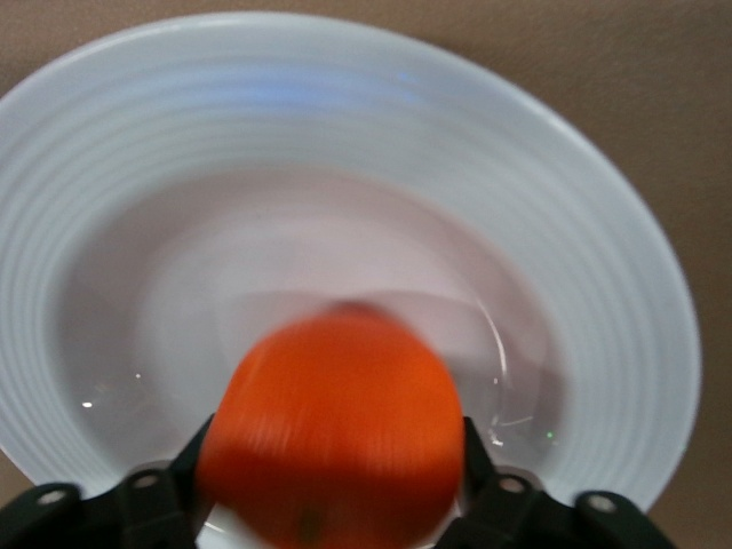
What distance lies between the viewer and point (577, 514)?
0.335 ft

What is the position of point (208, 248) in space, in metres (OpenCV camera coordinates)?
(-0.048, -0.009, 0.132)

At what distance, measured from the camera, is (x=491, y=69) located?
0.108 meters

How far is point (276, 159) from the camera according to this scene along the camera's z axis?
0.101 metres

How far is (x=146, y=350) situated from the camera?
148mm

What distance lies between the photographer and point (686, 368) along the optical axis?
0.349 ft

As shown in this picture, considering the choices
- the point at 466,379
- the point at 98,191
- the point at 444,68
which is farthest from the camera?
the point at 466,379

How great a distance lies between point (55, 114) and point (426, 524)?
0.420 feet

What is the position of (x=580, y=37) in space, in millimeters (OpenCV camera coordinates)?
(49, -57, 102)

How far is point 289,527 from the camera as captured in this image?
105mm

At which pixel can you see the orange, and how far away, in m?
[337,442], 0.108 m

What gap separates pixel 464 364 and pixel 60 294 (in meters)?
0.125

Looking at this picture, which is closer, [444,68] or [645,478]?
[444,68]

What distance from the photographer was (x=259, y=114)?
95 millimetres

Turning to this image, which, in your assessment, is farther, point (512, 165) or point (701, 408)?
point (701, 408)

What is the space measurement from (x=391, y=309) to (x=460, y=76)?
0.238 ft

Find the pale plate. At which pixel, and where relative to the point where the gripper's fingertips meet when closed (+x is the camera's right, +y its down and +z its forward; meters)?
(342, 149), offset (0.004, -0.091, -0.067)

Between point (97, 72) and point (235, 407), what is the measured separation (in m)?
0.083

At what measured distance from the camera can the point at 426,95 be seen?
8.8 cm
